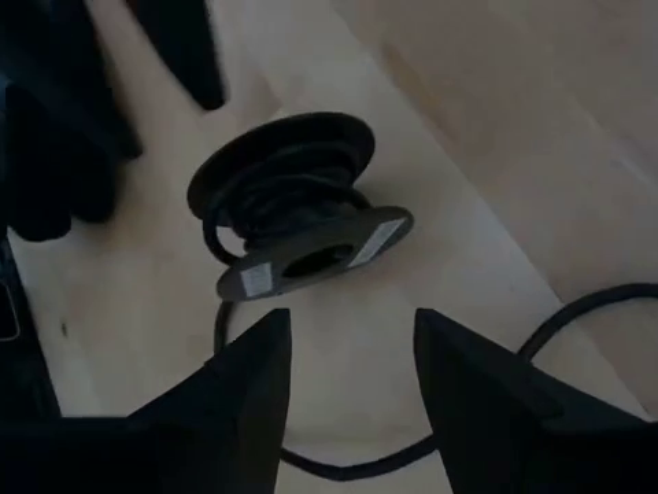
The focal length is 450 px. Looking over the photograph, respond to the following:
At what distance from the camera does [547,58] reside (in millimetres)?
146

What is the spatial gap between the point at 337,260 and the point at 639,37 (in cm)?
11.3

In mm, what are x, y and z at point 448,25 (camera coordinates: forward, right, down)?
(164, 44, -81)

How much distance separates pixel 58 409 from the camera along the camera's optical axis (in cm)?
23.9

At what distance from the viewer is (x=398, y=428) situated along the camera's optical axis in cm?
15.1

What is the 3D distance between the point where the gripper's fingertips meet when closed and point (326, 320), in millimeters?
62

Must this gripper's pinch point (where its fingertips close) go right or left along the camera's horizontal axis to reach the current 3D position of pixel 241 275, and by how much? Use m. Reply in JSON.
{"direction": "left", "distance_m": 0.032}

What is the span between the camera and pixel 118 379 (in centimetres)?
21.9

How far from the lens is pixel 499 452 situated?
6.9 cm

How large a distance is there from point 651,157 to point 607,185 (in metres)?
0.01

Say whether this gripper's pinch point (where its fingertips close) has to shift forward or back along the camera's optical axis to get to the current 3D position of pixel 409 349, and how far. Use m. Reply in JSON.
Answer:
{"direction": "forward", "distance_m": 0.044}

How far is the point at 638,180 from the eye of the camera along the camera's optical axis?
5.13 inches

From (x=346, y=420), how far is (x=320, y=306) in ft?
0.14

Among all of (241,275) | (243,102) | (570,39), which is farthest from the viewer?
(243,102)

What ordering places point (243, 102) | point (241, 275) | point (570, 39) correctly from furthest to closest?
point (243, 102)
point (570, 39)
point (241, 275)

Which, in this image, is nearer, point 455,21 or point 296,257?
point 296,257

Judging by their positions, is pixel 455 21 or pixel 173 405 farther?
pixel 455 21

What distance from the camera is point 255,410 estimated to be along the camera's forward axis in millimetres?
67

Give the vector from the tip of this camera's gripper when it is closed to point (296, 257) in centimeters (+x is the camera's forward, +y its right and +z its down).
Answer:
(1.8, -1.7, -1.6)

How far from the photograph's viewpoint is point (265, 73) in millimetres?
200

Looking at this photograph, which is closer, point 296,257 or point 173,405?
point 173,405

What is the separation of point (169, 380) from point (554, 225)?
17.1 cm

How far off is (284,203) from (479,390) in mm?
73

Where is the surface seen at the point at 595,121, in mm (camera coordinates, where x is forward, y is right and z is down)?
(137, 81, -38)

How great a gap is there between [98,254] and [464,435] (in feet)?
0.72

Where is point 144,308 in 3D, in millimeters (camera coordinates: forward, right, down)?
(217, -92, 30)

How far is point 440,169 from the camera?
0.16 m
